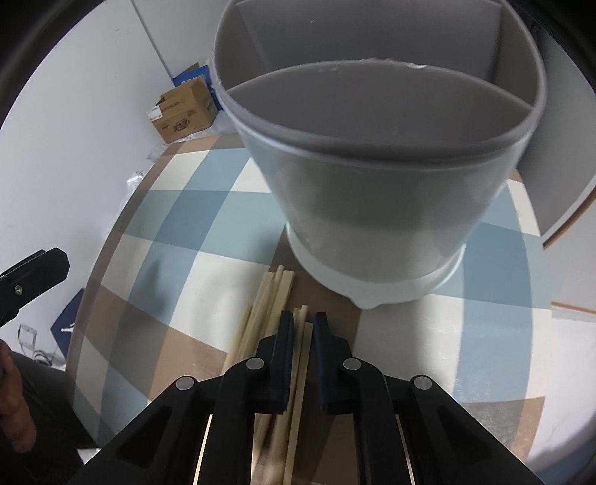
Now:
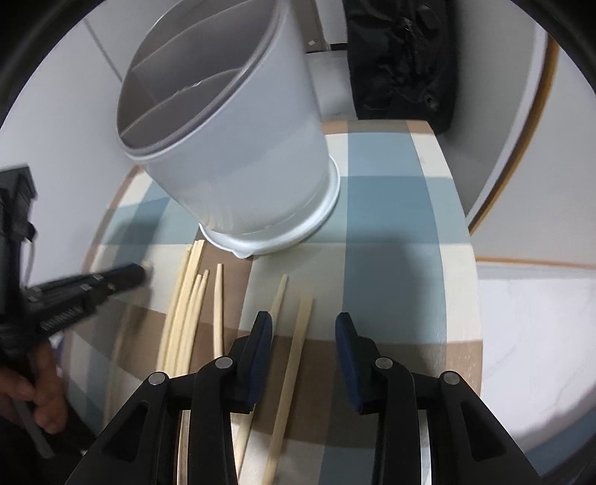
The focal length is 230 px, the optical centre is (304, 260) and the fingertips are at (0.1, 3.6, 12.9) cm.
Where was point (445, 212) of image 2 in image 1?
[537, 275]
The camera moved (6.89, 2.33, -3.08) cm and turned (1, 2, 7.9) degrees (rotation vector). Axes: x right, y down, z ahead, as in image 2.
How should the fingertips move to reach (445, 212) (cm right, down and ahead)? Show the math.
Same point in image 1: (537, 275)
Lens distortion: too large to triangulate
Depth ≈ 14.1 cm
Right of the camera ≈ 10.2 cm
Down from the camera ≈ -3.4 cm
Offset = (right, down, depth) − fingertips = (10.2, -3.4, 14.1) − (0.1, 3.6, 12.9) = (10.1, -7.0, 1.2) cm
Between the fingers? no
